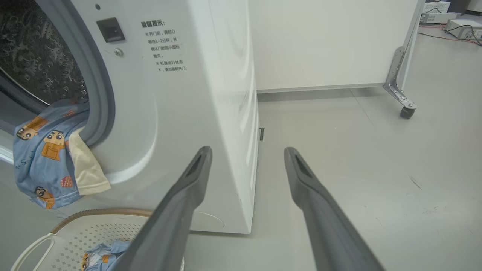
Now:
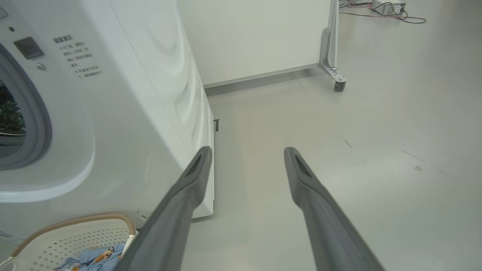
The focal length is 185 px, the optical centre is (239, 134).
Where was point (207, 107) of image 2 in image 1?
[256, 113]
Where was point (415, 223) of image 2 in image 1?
out of view
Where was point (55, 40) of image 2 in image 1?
[143, 23]
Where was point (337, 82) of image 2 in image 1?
[405, 107]
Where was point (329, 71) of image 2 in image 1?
[396, 94]
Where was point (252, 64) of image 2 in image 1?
[308, 75]
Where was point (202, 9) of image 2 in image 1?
[268, 13]
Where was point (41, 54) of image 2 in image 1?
[122, 38]
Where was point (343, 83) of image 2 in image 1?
[413, 110]
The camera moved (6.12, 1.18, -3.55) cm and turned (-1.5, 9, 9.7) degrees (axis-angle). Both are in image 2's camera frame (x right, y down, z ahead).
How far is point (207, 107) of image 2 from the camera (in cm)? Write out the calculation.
Match in image 1: (256, 113)
Lens distortion: small
Corrected for the turn = (256, 113) rotated by (1.5, -9, -9.7) degrees = (223, 108)
Shift in x = 223 − 207 = 16 px
Pixels from centre = 223 − 239 = -16 px
Depth = (focal length × move right − pixels from centre × move ahead) / shift = (185 × 6.12 − (-16) × (-3.55)) / 16 = (1132.2 − 56.8) / 16 = 1075.4 / 16 = 67.2 cm
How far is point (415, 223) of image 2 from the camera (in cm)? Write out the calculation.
Match in image 1: out of view, so can't triangulate
Depth ≈ 39.4 cm
